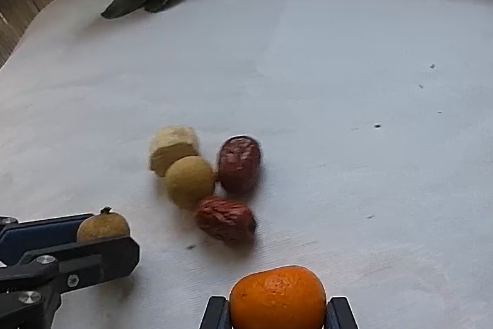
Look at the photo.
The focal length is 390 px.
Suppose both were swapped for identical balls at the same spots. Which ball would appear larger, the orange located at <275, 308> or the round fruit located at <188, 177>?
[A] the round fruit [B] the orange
[B] the orange
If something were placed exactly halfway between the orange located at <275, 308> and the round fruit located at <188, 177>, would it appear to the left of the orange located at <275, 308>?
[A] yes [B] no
[A] yes
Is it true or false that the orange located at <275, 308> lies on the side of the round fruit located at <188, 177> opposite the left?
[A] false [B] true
[B] true
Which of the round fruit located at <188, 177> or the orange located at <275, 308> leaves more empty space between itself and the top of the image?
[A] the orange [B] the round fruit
[A] the orange
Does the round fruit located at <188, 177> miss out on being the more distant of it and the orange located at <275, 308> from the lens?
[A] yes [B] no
[B] no
